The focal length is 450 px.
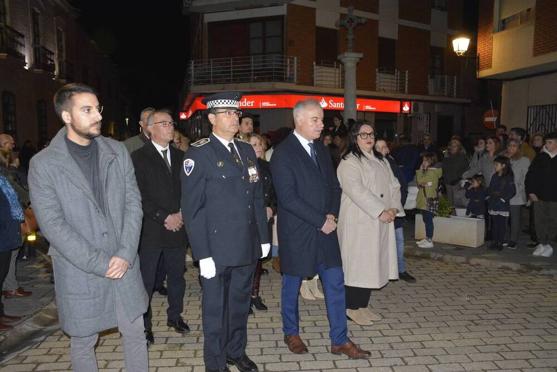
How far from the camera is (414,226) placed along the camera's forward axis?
1091 cm

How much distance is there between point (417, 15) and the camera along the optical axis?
2388 centimetres

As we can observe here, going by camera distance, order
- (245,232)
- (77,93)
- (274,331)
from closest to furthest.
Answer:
(77,93)
(245,232)
(274,331)

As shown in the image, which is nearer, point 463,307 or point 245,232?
point 245,232

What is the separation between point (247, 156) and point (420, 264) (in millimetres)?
4886

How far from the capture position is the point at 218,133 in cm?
388

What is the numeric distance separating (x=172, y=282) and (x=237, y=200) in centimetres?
159

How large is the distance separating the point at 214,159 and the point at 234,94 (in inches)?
23.3

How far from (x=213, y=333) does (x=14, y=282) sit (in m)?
3.68

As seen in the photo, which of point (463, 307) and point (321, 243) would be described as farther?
point (463, 307)

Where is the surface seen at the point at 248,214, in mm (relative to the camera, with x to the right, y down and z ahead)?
(-252, 242, 3840)

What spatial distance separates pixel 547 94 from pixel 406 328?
37.4 feet

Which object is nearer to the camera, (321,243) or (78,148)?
(78,148)

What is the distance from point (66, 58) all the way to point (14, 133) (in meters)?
10.9

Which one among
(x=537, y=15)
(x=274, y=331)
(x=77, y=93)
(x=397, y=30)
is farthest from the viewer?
(x=397, y=30)

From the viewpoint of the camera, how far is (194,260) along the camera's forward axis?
379 cm

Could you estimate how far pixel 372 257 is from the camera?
4730mm

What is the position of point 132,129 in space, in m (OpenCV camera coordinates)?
(-18.53, -7.19, 57.81)

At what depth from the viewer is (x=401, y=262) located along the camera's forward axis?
6758 millimetres

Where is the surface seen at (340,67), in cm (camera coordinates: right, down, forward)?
(287, -555, 2122)

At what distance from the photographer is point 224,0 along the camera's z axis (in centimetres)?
1969

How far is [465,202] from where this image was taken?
9133 mm

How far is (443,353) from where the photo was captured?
4.33 meters
